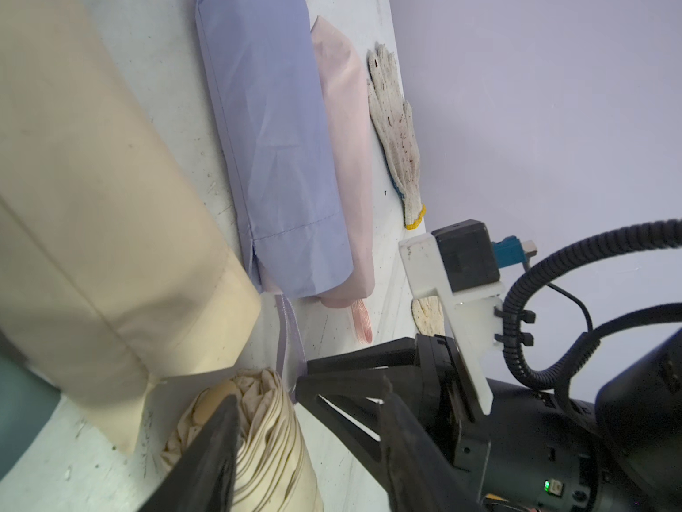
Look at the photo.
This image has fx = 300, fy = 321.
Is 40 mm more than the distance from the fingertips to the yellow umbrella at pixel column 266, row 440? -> no
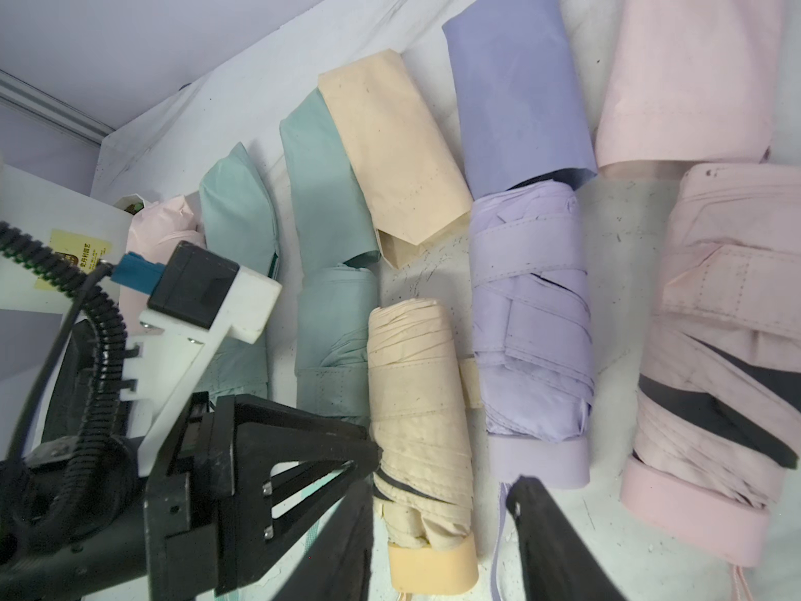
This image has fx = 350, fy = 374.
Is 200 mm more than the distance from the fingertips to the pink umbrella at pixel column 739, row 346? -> yes
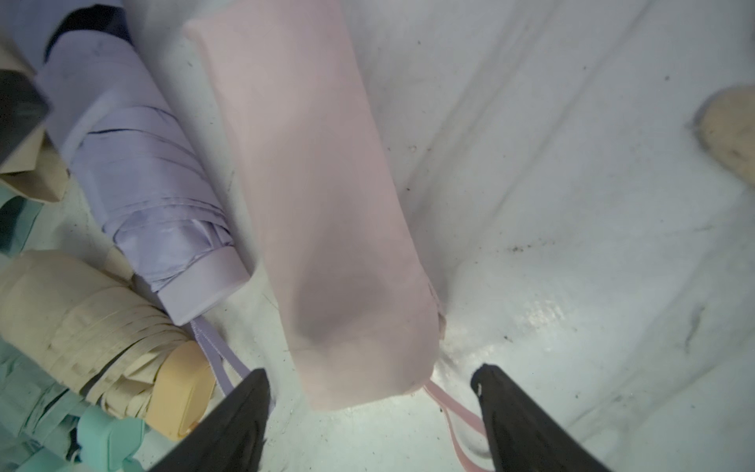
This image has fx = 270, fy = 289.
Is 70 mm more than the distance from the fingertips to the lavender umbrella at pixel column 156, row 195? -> no
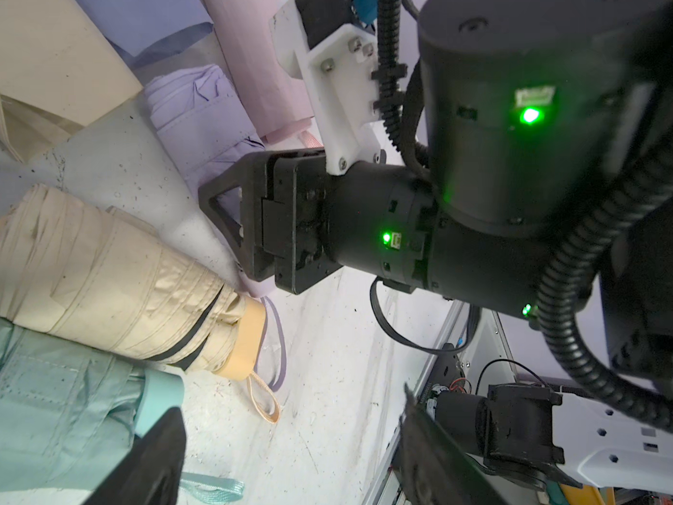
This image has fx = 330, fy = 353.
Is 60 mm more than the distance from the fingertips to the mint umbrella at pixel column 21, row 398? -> no
